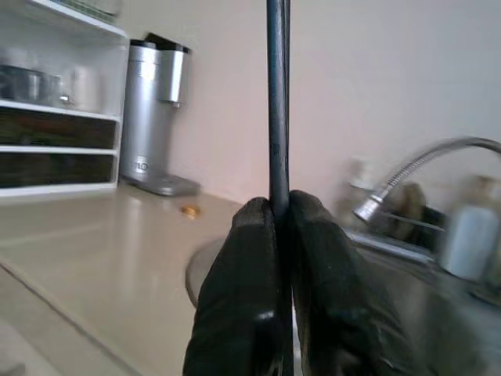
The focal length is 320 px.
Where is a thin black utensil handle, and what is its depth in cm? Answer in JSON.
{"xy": [275, 93], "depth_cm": 9.0}
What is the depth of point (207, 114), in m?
0.86
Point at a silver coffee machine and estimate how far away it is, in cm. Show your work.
Pixel: (153, 117)
Edges: (150, 36), (160, 194)
Apparent size = √((160 − 150)² + (194 − 36)²) = 158 px
Physical size ≈ 41.1 cm
Depth = focal length × physical size ÷ apparent size = 320 × 41.1 ÷ 158 = 83.2 cm
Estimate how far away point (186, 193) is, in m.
0.86
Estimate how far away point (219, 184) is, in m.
0.86
